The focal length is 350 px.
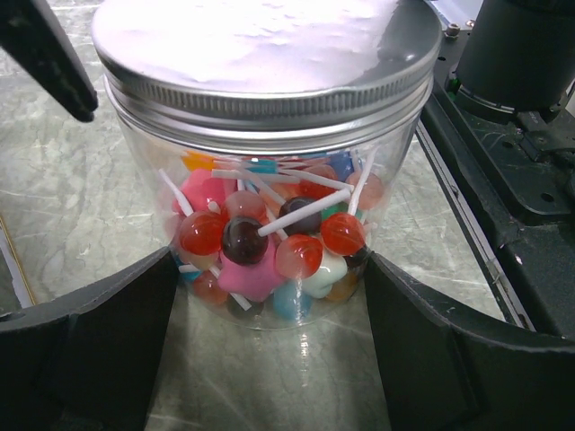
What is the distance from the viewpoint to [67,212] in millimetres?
174

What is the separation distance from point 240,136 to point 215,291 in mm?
68

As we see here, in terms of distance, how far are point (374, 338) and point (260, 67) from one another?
0.353ft

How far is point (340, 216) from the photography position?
0.10 meters

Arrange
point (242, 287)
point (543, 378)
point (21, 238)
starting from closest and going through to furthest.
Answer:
point (543, 378) < point (242, 287) < point (21, 238)

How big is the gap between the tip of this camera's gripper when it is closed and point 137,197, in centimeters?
8.2

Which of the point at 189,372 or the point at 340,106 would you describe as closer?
the point at 340,106

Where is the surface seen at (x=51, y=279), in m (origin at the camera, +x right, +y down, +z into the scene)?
(-0.101, 0.027, 0.149)

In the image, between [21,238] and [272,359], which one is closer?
[272,359]

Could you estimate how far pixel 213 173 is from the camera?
0.256 feet

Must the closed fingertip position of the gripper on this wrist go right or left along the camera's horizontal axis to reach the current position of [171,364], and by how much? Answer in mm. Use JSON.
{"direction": "left", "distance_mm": 36}

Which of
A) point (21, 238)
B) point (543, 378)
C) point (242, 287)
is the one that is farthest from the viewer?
point (21, 238)

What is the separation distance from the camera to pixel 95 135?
0.701ft

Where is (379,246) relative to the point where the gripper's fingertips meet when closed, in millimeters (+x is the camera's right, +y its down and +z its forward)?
(49, -4, 13)

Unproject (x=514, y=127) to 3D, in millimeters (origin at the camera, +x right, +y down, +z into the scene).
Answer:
(134, -53, 205)

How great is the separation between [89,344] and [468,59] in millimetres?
236

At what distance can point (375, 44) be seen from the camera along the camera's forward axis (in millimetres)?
73

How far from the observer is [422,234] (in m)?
0.17

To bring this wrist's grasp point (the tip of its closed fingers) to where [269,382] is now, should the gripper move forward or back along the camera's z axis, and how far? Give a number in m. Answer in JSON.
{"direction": "back", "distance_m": 0.025}

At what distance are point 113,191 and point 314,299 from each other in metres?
0.12

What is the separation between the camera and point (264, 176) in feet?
0.25

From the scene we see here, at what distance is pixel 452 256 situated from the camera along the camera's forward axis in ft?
0.52

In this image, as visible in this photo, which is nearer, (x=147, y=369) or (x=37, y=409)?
(x=37, y=409)

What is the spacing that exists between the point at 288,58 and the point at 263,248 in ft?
0.16

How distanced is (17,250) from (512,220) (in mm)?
234

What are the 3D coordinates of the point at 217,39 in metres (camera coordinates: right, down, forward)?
(-0.014, -0.037, 0.073)

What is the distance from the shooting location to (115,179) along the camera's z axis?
0.620 ft
